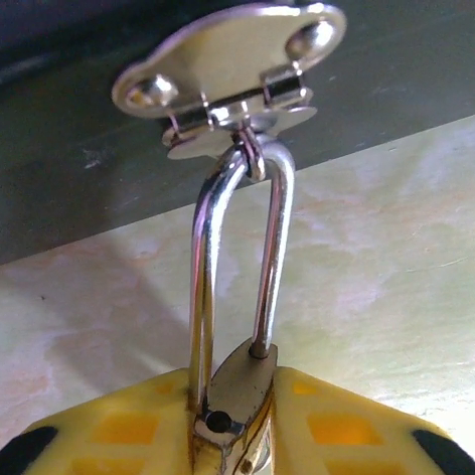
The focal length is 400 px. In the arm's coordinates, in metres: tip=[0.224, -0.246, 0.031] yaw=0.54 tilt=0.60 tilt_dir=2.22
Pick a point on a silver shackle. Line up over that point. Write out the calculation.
Silver shackle: at (207, 252)
Going straight down, the gripper lands at: (231, 364)
Offset right in the picture ≈ -0.001 m
Offset up in the picture ≈ 0.025 m
Picture right, in the arm's axes = (cos(yaw), sin(yaw)) = (cos(0.54), sin(0.54)) = (0.858, 0.514)
Picture up, in the arm's axes = (-sin(yaw), cos(yaw)) = (-0.514, 0.858)
Move = offset right * picture right + offset up * picture up = -0.001 * (0.858, 0.514) + 0.025 * (-0.514, 0.858) = (-0.014, 0.021) m
New position = tip + move = (0.224, -0.246) + (-0.014, 0.021) = (0.210, -0.225) m
Distance to move = sqrt((-0.014)^2 + 0.021^2) = 0.025 m
Lined up to begin with (within 0.02 m)? 0.025 >= 0.02, so no
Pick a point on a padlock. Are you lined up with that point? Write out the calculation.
Padlock: at (245, 382)
Going straight down, the gripper lands at: (231, 364)
Offset right in the picture ≈ 0.004 m
Offset up in the picture ≈ -0.001 m
Picture right, in the arm's axes = (cos(yaw), sin(yaw)) = (cos(0.54), sin(0.54)) = (0.858, 0.514)
Picture up, in the arm's axes = (-sin(yaw), cos(yaw)) = (-0.514, 0.858)
Move = offset right * picture right + offset up * picture up = 0.004 * (0.858, 0.514) + (-0.001) * (-0.514, 0.858) = (0.004, 0.001) m
New position = tip + move = (0.224, -0.246) + (0.004, 0.001) = (0.228, -0.245) m
Distance to move = sqrt(0.004^2 + 0.001^2) = 0.004 m
Lined up (within 0.02 m)? 0.004 < 0.02, so yes
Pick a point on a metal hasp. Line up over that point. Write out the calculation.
Metal hasp: at (227, 60)
Going straight down, the gripper lands at: (231, 364)
Offset right in the picture ≈ 0.003 m
Offset up in the picture ≈ 0.050 m
Picture right, in the arm's axes = (cos(yaw), sin(yaw)) = (cos(0.54), sin(0.54)) = (0.858, 0.514)
Picture up, in the arm's axes = (-sin(yaw), cos(yaw)) = (-0.514, 0.858)
Move = offset right * picture right + offset up * picture up = 0.003 * (0.858, 0.514) + 0.050 * (-0.514, 0.858) = (-0.023, 0.044) m
New position = tip + move = (0.224, -0.246) + (-0.023, 0.044) = (0.201, -0.202) m
Distance to move = sqrt((-0.023)^2 + 0.044^2) = 0.050 m
Lined up to begin with (within 0.02 m)? 0.050 >= 0.02, so no
